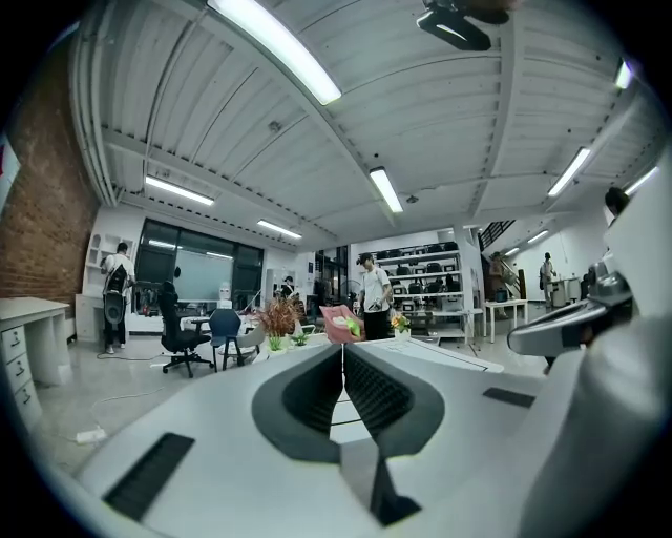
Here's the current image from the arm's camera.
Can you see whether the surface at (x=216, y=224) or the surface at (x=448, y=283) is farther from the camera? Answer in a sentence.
The surface at (x=216, y=224) is further away.

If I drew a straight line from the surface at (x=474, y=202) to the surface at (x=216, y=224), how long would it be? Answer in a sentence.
I get 5.98 m.

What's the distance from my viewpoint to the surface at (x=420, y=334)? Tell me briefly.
Depth: 2.58 m.

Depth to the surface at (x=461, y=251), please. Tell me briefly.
Roughly 2.98 m from the viewpoint.

